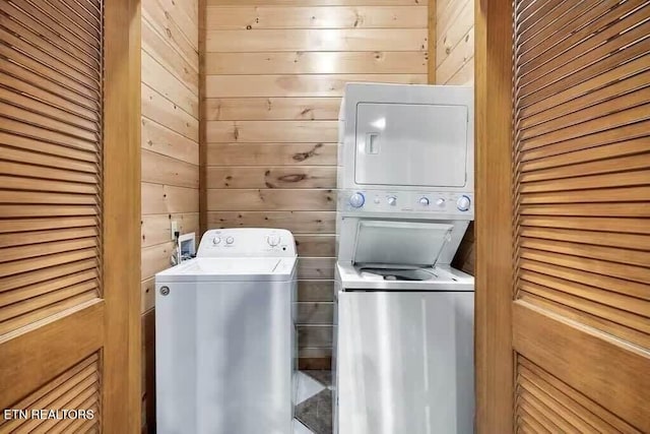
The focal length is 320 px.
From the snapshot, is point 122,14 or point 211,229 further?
point 211,229

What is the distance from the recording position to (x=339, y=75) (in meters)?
2.37

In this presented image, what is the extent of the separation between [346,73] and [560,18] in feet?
5.65

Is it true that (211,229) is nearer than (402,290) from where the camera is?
No

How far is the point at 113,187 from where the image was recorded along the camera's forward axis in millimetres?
1033

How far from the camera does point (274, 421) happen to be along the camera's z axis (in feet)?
5.13

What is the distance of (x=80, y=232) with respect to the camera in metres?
0.93

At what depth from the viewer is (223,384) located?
1547 mm

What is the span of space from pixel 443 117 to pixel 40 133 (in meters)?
1.61

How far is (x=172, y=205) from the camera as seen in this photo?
6.33ft

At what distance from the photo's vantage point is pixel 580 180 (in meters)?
0.75

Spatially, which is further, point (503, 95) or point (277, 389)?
point (277, 389)

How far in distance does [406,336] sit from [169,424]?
1.22 m

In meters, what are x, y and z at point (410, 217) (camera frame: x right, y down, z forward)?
(0.45, 0.00, 1.66)

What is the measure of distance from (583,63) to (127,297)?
1.45 m

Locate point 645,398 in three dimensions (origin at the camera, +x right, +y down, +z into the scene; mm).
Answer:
(593, 336, 591)

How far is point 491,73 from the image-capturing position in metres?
1.03

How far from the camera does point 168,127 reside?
6.20ft

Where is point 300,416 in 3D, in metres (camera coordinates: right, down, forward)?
(-0.15, 1.20, 1.93)

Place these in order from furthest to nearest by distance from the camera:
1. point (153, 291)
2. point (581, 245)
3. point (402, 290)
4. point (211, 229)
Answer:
1. point (211, 229)
2. point (153, 291)
3. point (402, 290)
4. point (581, 245)

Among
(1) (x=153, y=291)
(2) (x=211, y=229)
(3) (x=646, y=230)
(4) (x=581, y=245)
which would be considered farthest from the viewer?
(2) (x=211, y=229)

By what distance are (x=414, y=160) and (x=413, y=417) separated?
1233 millimetres

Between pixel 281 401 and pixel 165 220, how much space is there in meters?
1.17
